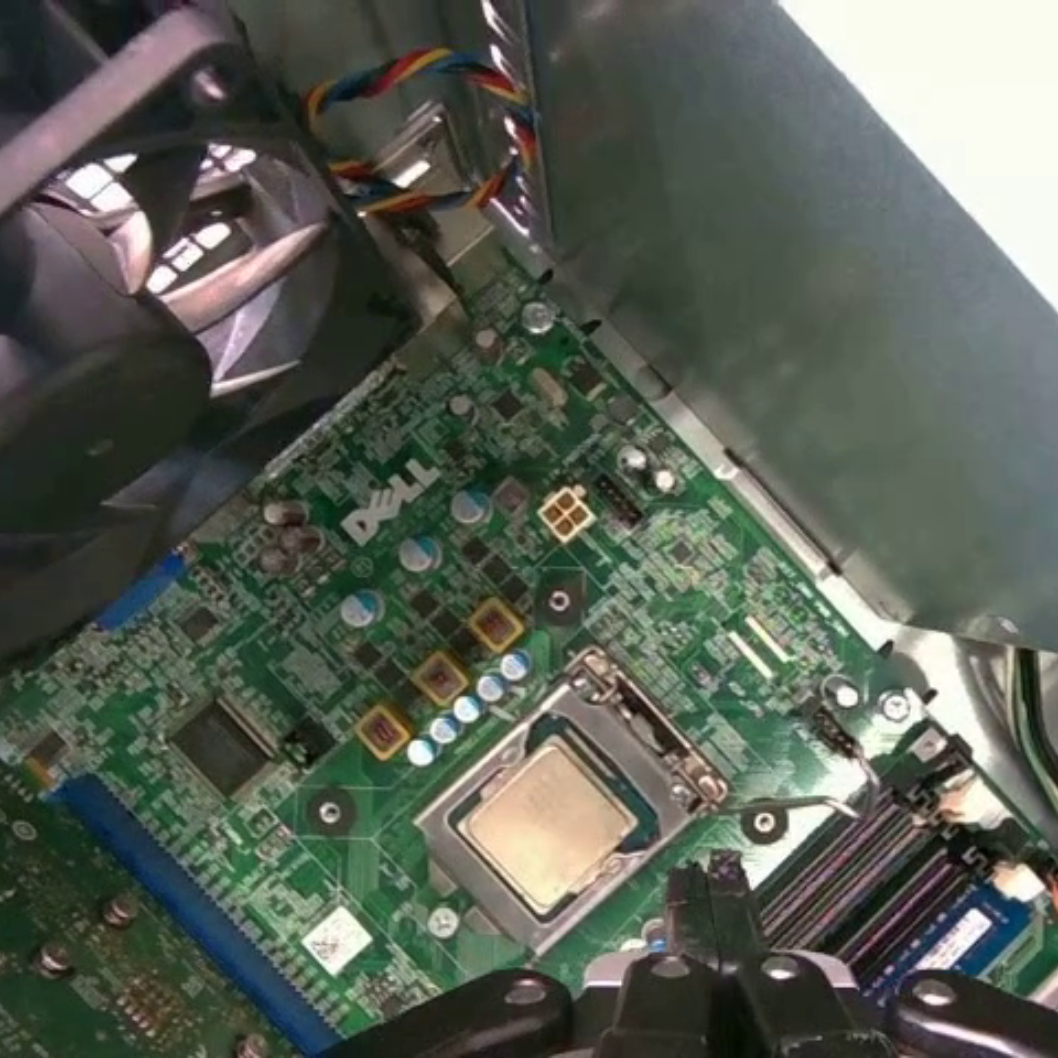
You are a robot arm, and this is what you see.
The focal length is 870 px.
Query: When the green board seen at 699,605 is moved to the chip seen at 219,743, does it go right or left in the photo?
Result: left
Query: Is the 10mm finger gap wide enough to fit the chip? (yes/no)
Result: no
